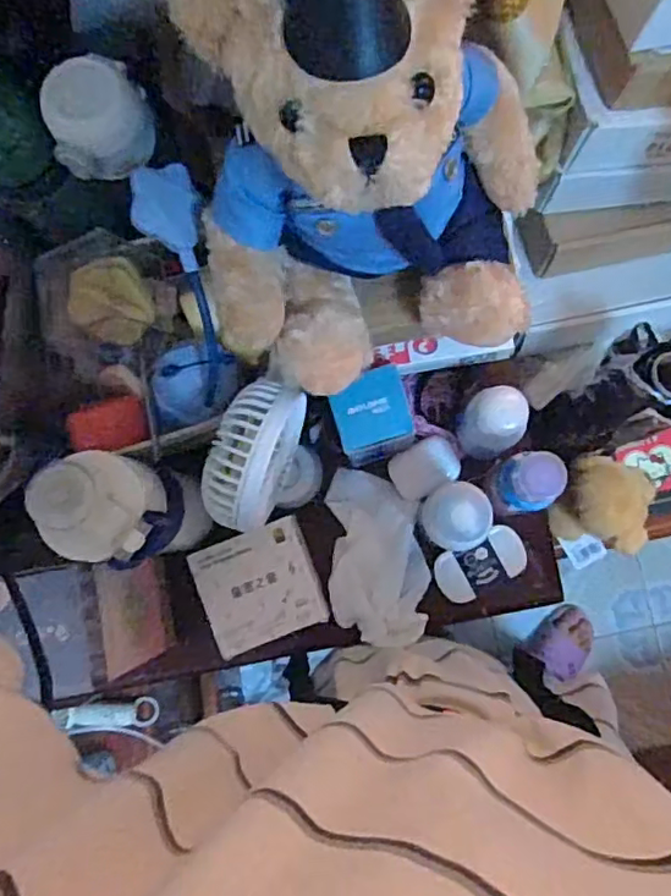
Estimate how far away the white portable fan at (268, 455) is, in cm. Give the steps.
Edges: (262, 377), (261, 527)
Real size ≈ 11.1 cm
Apparent size = √((262 − 261)² + (527 − 377)²) = 150 px
Focal length ≈ 690 px
Distance = focal length × real size / apparent size = 690 × 11.1 / 150 = 51.1 cm
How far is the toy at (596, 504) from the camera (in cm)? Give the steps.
Edges: (548, 511), (647, 531)
Real size ≈ 9.9 cm
Apparent size = √((647 − 548)² + (531 − 511)²) = 101 px
Distance = focal length × real size / apparent size = 690 × 9.9 / 101 = 67.6 cm
